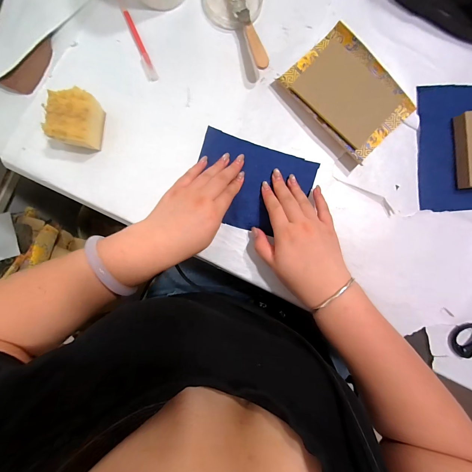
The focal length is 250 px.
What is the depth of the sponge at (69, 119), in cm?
33.7
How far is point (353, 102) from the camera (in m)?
0.353
